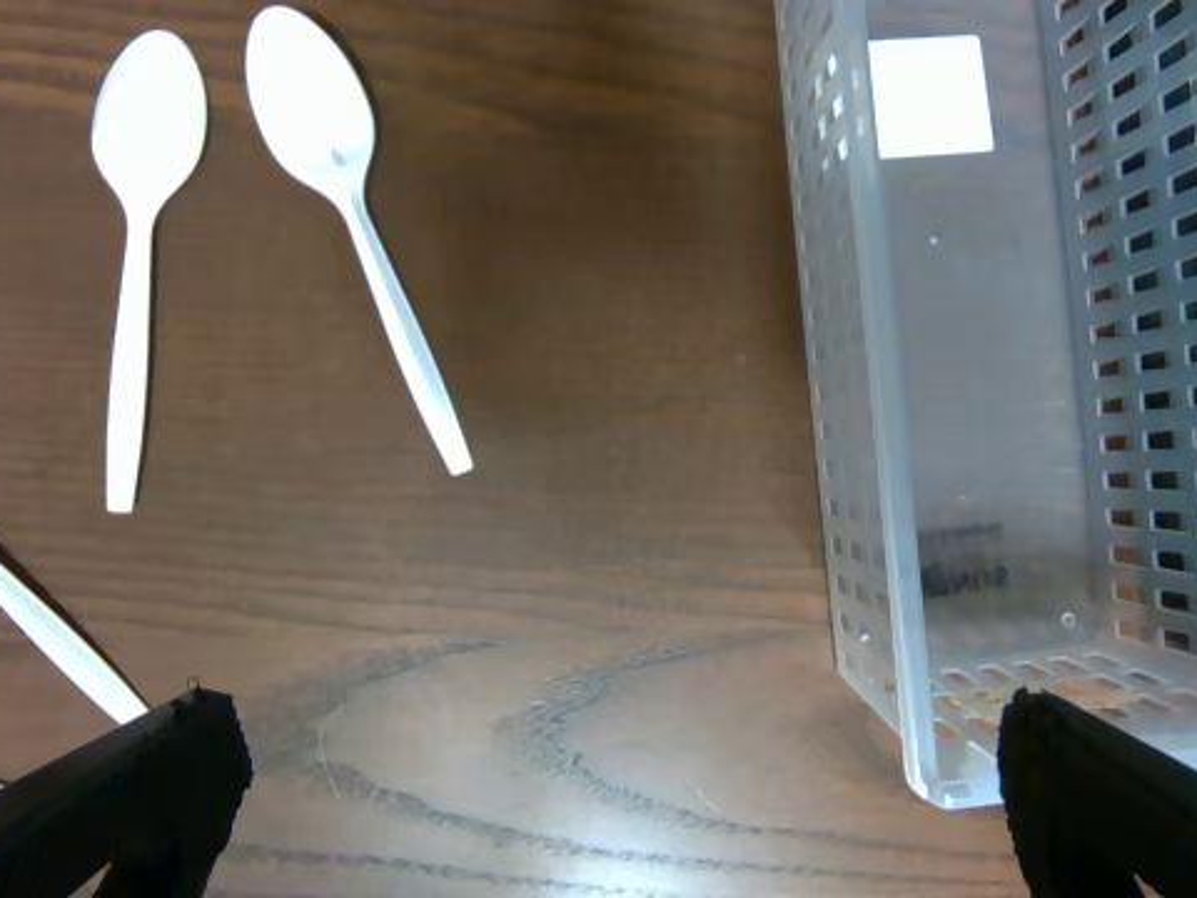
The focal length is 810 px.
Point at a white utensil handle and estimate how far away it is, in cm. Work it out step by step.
Position in the image: (410, 345)
Edges: (346, 196), (463, 472)
Apparent size = √((463 − 346)² + (472 − 196)²) = 300 px
Real size ≈ 10.6 cm
Distance = focal length × real size / apparent size = 810 × 10.6 / 300 = 28.6 cm
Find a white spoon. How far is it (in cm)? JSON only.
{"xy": [302, 86], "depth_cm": 28.4}
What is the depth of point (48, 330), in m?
0.278
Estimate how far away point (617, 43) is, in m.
0.298
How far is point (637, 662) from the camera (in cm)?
29.3
